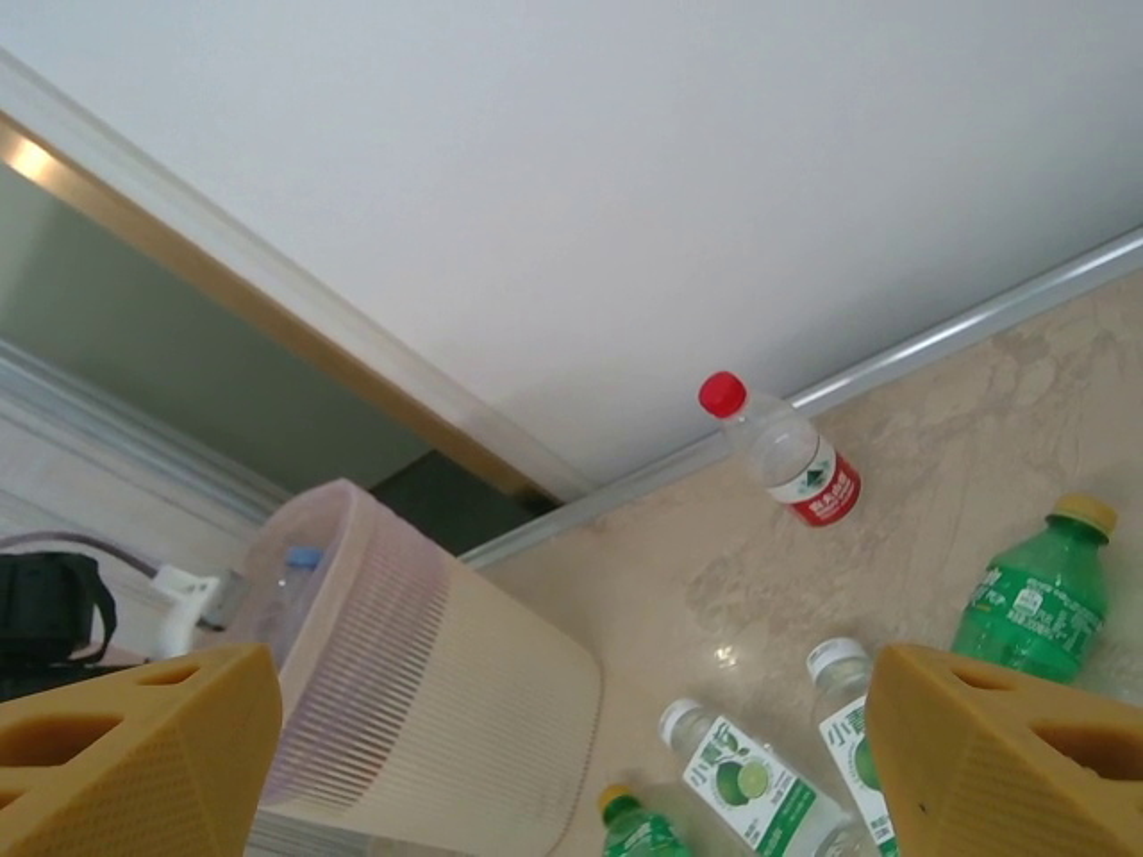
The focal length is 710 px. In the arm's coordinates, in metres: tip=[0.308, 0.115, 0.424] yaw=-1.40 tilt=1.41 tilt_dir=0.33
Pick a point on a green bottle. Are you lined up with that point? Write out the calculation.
Green bottle: at (1038, 597)
Going straight down, the gripper lands: below the picture
Gap right in the picture ≈ 0.019 m
Gap up in the picture ≈ 0.186 m
Picture right, in the arm's axes = (cos(yaw), sin(yaw)) = (cos(-1.40), sin(-1.40)) = (0.170, -0.985)
Picture up, in the arm's axes = (-sin(yaw), cos(yaw)) = (0.985, 0.170)
Move = gap right * picture right + gap up * picture up = 0.019 * (0.170, -0.985) + 0.186 * (0.985, 0.170) = (0.186, 0.013) m
Target = tip + move = (0.308, 0.115) + (0.186, 0.013) = (0.494, 0.128) m
Distance to move = sqrt(0.186^2 + 0.013^2) = 0.186 m
Lined up (within 0.02 m)? 0.186 >= 0.02, so no
